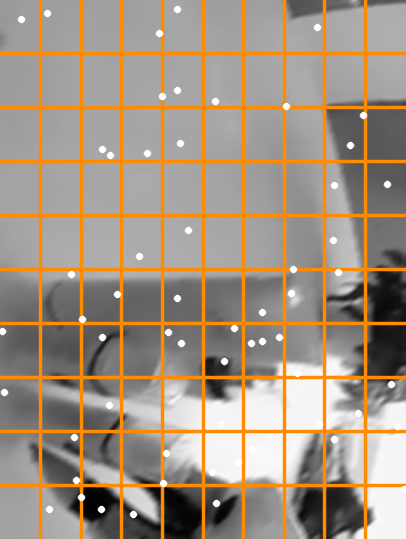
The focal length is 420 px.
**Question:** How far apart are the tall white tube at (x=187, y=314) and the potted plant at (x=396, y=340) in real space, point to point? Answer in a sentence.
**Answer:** They're about 824 millimeters apart.

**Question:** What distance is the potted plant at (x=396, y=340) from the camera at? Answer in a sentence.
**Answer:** I'd estimate 877 millimeters.

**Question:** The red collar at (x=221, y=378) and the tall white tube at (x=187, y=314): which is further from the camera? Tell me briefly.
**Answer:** The red collar, by depth.

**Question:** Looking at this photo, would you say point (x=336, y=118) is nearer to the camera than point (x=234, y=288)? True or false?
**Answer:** false

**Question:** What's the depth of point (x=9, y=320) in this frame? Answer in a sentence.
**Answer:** That's 253 millimeters.

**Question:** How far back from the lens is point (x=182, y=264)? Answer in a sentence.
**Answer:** It's 444 millimeters away.

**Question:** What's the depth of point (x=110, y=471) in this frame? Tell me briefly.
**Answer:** Depth: 339 millimeters.

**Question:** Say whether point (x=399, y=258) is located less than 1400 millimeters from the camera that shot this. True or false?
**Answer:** true

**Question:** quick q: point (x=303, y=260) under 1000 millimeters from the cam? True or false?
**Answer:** true

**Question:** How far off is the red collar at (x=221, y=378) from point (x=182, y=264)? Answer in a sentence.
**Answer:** It comes to 221 millimeters.

